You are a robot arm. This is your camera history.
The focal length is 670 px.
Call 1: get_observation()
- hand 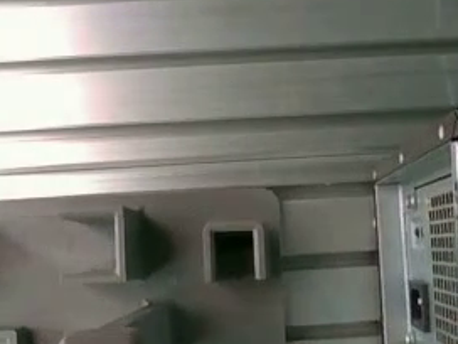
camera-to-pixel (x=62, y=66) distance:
396mm
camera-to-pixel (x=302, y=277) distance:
375mm
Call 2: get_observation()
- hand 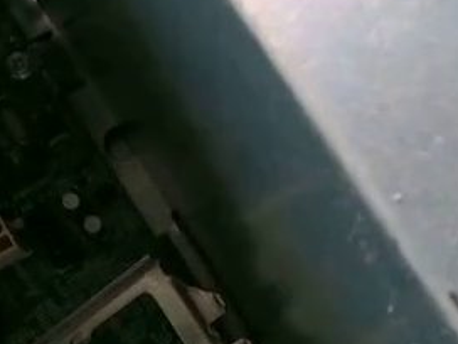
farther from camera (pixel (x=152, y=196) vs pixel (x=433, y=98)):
pixel (x=152, y=196)
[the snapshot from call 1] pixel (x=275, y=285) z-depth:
368mm
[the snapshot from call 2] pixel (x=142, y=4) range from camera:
72mm
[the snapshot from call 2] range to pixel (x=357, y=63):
43mm
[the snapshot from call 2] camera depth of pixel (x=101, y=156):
188mm
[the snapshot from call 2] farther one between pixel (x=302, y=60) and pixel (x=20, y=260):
pixel (x=20, y=260)
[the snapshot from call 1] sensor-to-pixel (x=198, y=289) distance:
370mm
